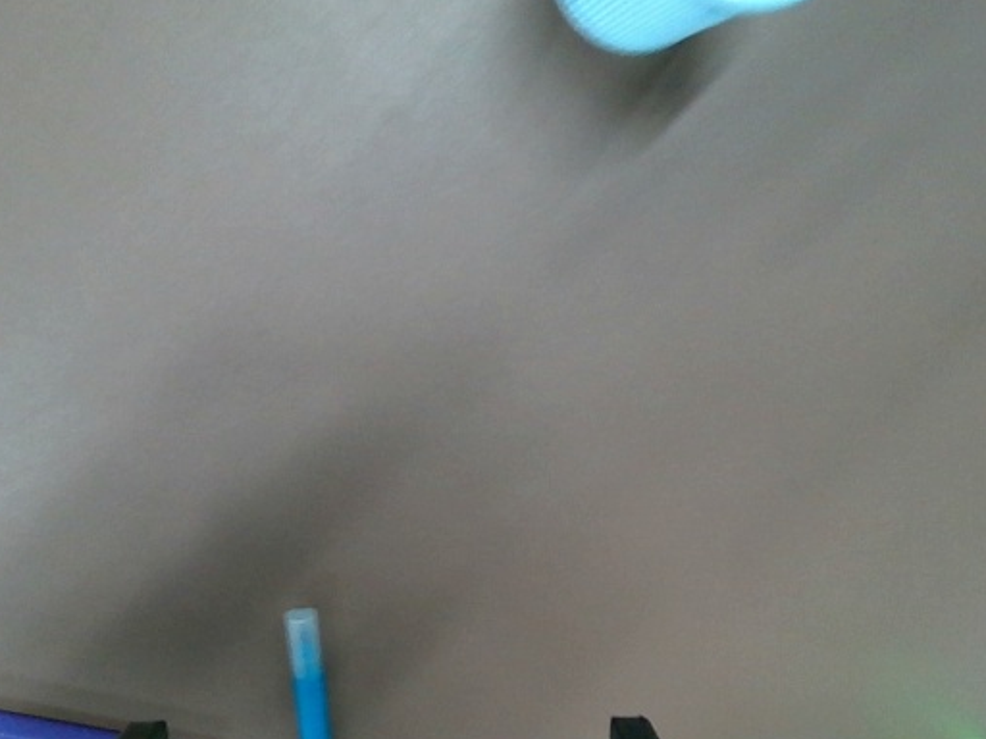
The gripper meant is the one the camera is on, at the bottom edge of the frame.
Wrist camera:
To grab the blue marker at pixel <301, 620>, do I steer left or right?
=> left
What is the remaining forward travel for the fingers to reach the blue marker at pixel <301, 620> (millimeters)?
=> 216 millimeters
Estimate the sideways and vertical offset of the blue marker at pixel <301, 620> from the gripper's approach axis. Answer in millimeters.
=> left by 58 millimeters, then down by 48 millimeters
